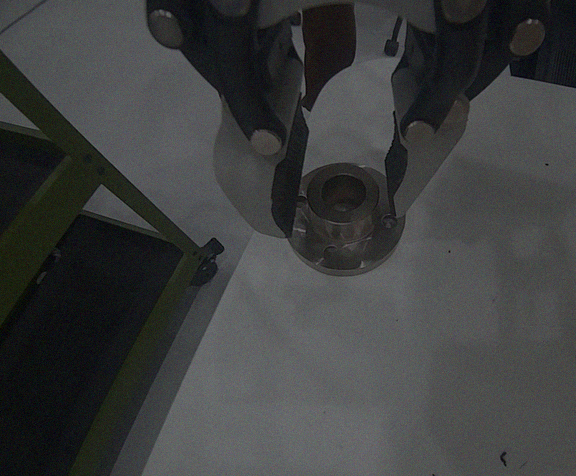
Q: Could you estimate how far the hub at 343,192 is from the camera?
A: 13.3 centimetres
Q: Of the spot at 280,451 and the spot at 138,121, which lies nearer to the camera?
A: the spot at 280,451
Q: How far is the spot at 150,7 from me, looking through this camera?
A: 6.2 centimetres
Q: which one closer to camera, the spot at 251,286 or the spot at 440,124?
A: the spot at 440,124
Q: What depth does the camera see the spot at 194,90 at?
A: 113.1 centimetres
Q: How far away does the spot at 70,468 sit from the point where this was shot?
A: 57.7 centimetres
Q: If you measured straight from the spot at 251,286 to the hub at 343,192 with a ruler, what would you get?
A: 5.6 centimetres
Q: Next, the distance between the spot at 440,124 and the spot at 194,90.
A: 122.7 centimetres
